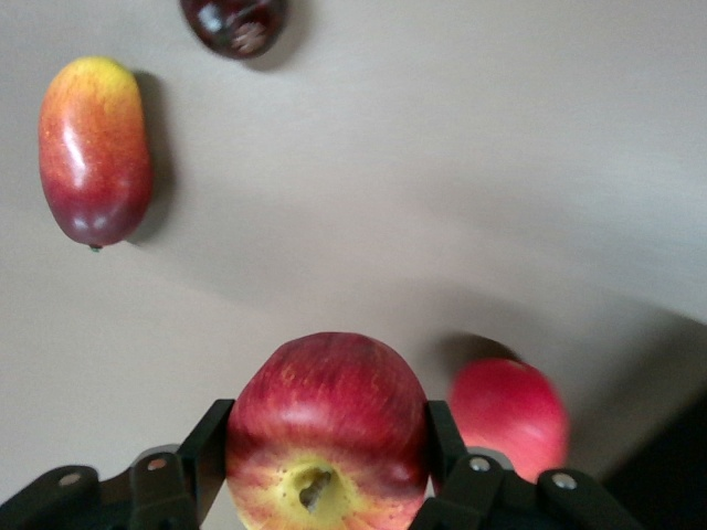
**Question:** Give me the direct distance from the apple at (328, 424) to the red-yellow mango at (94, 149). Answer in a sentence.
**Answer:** The vector from the apple at (328, 424) to the red-yellow mango at (94, 149) has a length of 23.3 cm.

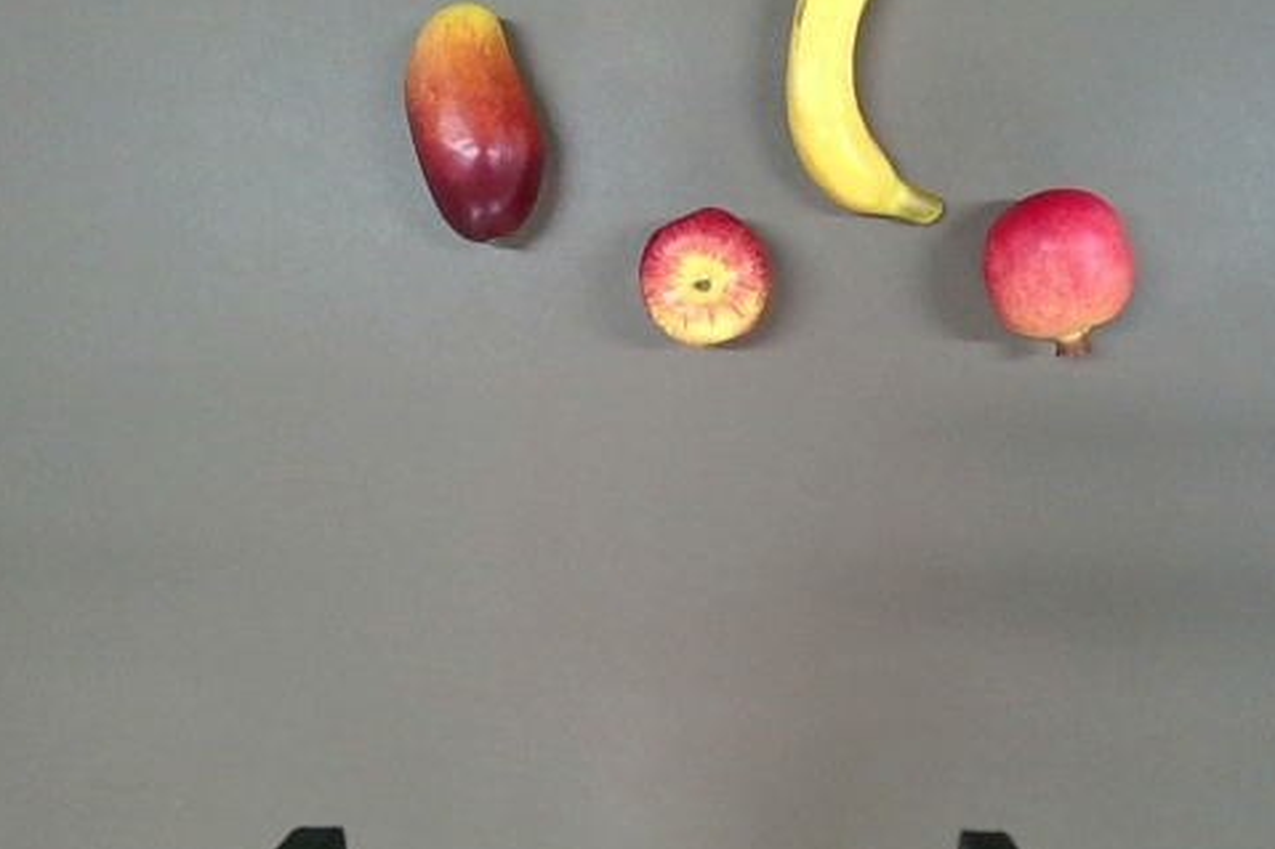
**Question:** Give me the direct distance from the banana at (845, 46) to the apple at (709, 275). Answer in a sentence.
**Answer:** The vector from the banana at (845, 46) to the apple at (709, 275) has a length of 13.8 cm.

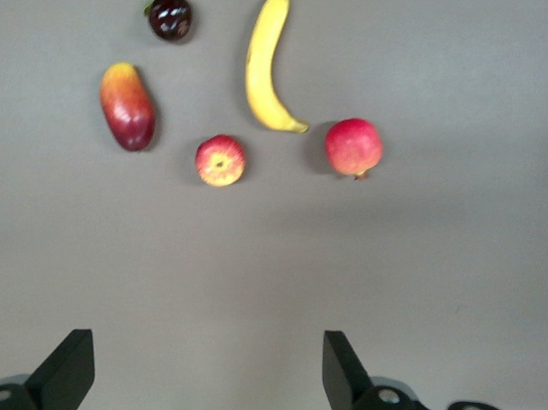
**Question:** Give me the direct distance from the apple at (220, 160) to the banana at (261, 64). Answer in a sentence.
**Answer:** The vector from the apple at (220, 160) to the banana at (261, 64) has a length of 14.1 cm.

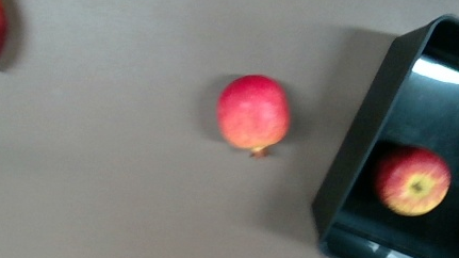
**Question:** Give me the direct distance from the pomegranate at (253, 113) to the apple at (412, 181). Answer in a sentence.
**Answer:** The vector from the pomegranate at (253, 113) to the apple at (412, 181) has a length of 17.7 cm.

